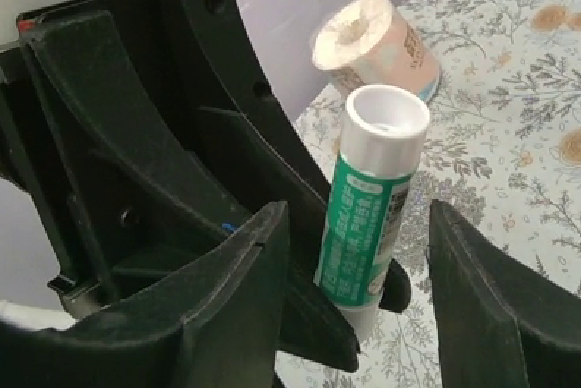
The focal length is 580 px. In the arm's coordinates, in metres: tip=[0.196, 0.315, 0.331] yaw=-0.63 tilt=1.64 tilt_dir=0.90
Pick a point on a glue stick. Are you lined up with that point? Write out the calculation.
Glue stick: at (387, 119)
Spot straight below the gripper: (358, 215)
Offset right in the image ≈ 0.023 m
Offset up in the image ≈ 0.002 m
Image right, in the arm's axes = (cos(yaw), sin(yaw)) = (cos(-0.63), sin(-0.63)) = (0.808, -0.589)
Image up, in the arm's axes = (-sin(yaw), cos(yaw)) = (0.589, 0.808)
Move = offset right · image right + offset up · image up = 0.023 · (0.808, -0.589) + 0.002 · (0.589, 0.808) = (0.020, -0.012) m
New position = tip + move = (0.196, 0.315) + (0.020, -0.012) = (0.216, 0.303) m
Distance to move = √(0.020² + (-0.012)²) = 0.023 m
Lined up (within 0.02 m)? 0.023 ≥ 0.02, so no
